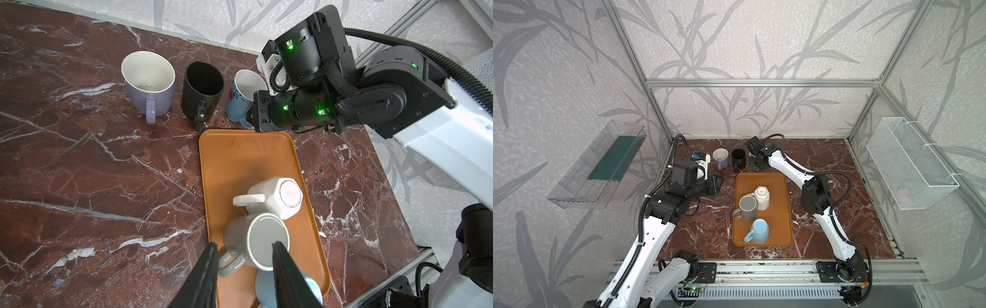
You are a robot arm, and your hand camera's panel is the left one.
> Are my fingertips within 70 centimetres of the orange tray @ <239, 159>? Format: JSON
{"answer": true}
